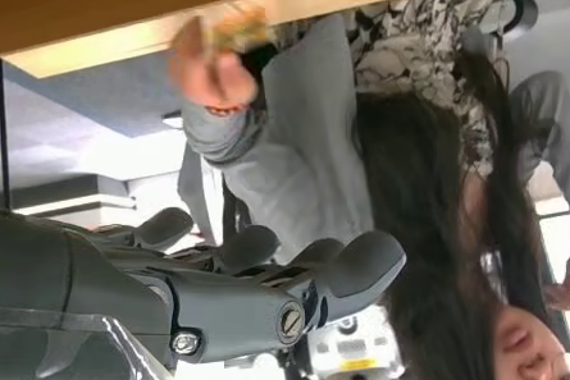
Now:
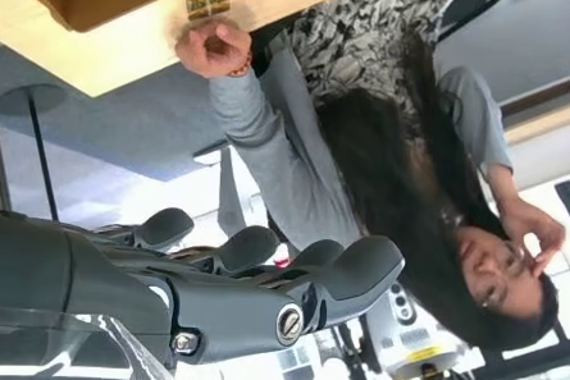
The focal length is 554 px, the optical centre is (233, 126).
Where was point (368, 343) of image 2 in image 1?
[303, 345]
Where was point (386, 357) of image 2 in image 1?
[319, 361]
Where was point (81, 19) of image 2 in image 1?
out of view
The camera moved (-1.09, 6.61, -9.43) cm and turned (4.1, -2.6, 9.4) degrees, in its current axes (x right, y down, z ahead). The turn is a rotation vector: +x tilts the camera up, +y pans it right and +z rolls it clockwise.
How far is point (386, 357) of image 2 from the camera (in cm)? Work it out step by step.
In image 1: (319, 361)
Lens distortion: small
Corrected for the turn = (319, 361) rotated by (-4.1, 2.6, -9.4) degrees = (390, 391)
Shift in y = 391 - 357 = 34 px
Pixels from centre = 391 - 126 = 265 px
Depth = (focal length * move down - pixels from centre * move ahead) / shift = (554 * 6.61 - 265 * (-9.43)) / 34 = (3661.94 - (-2498.95)) / 34 = 6160.89 / 34 = 181.2 cm
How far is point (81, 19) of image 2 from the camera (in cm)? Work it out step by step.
In image 1: out of view, so can't triangulate
Estimated depth: about 34.7 cm
